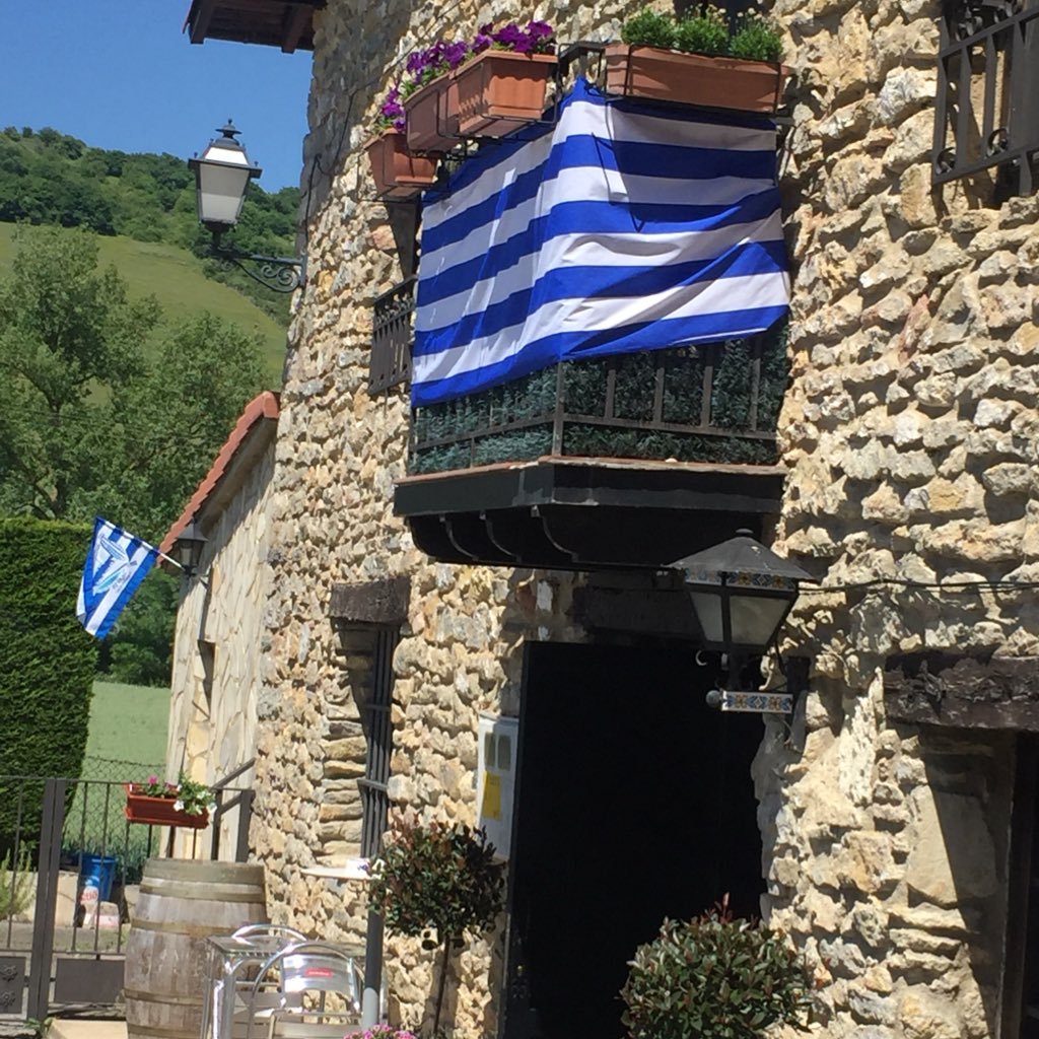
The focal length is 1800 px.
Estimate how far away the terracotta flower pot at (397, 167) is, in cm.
735.5
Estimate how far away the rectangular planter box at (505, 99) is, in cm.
564.8
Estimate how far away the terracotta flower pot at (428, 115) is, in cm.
613.7
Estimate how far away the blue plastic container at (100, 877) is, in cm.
1363.3
